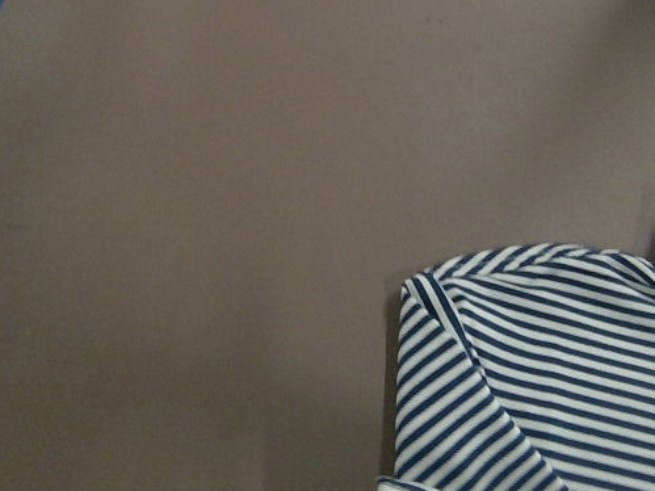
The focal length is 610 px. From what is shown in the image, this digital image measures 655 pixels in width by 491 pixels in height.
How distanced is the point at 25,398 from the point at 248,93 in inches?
6.28

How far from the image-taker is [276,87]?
293 millimetres

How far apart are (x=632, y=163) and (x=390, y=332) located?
162 mm

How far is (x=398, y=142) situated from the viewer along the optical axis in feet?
0.957

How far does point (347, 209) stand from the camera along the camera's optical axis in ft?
0.896

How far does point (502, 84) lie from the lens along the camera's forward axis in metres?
0.316

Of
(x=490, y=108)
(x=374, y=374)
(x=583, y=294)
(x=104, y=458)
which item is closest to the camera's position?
(x=104, y=458)

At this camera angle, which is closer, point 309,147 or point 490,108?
point 309,147

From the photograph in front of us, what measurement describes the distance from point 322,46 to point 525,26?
0.119 meters

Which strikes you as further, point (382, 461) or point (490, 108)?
point (490, 108)

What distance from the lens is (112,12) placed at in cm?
29.5

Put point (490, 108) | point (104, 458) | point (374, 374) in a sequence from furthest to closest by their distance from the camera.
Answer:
point (490, 108) > point (374, 374) > point (104, 458)

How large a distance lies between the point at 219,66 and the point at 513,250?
0.163 meters

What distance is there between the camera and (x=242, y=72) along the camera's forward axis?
29.3 cm

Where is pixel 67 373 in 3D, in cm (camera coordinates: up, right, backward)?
(-4.7, -9.5, -22.8)

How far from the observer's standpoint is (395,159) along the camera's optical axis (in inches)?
11.32

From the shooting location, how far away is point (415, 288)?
0.256 m

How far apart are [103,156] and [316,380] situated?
0.433 ft

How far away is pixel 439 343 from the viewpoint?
24.7 centimetres

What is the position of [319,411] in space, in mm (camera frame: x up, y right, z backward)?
(-64, -3, -237)

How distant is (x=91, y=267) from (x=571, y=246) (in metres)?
0.209

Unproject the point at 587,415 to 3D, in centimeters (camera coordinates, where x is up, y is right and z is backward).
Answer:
(-6.9, 10.5, -24.8)

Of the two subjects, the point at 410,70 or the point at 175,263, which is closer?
the point at 175,263
